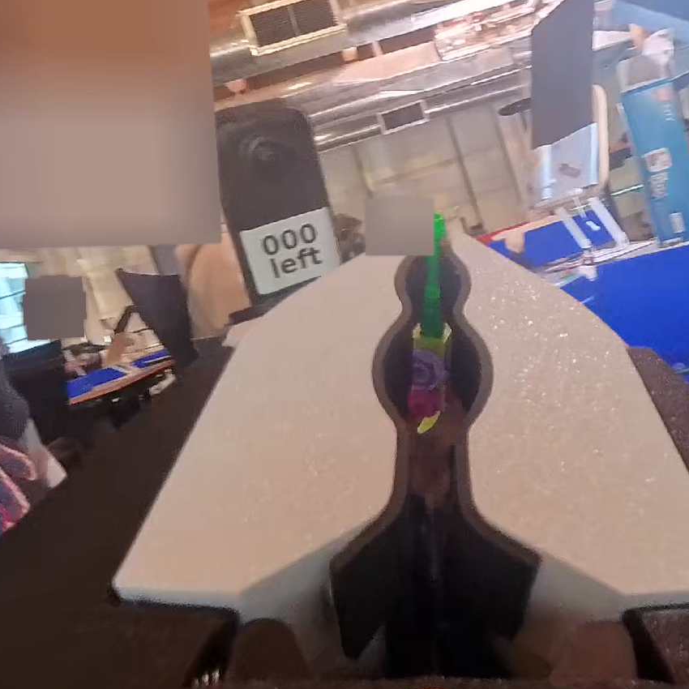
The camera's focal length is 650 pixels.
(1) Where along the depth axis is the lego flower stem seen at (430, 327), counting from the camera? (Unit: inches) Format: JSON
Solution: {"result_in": 4.9}
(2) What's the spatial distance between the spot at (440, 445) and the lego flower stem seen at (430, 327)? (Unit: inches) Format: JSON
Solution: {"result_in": 0.9}
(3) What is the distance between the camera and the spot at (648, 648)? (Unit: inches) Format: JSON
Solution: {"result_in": 2.3}
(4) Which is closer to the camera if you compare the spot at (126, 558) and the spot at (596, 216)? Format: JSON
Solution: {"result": "spot at (126, 558)"}
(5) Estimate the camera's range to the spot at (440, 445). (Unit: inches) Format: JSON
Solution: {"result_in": 4.6}
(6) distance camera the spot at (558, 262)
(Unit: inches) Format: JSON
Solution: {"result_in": 61.6}
